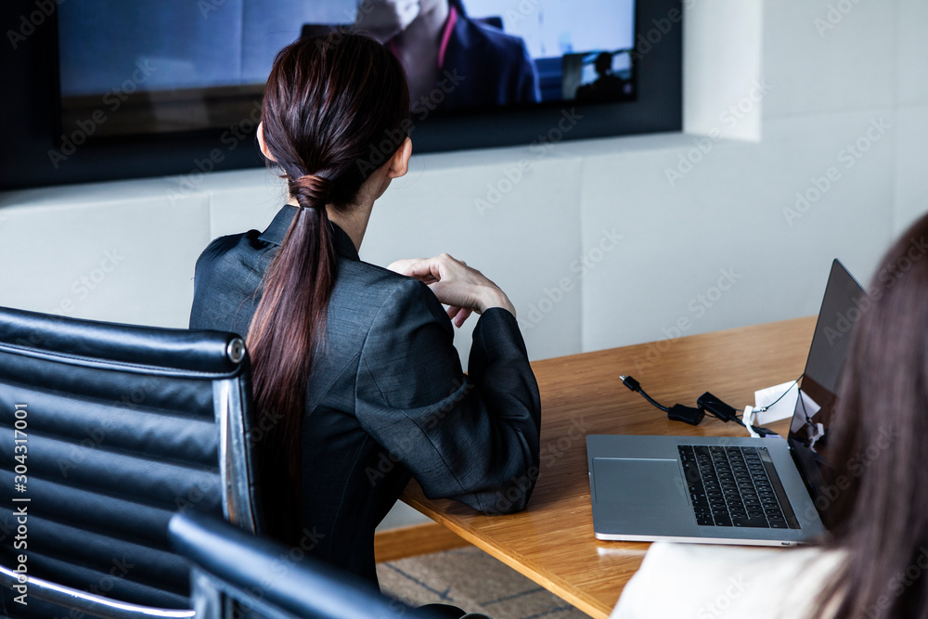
the silver laptop at (731,466) overall length - 0.40m
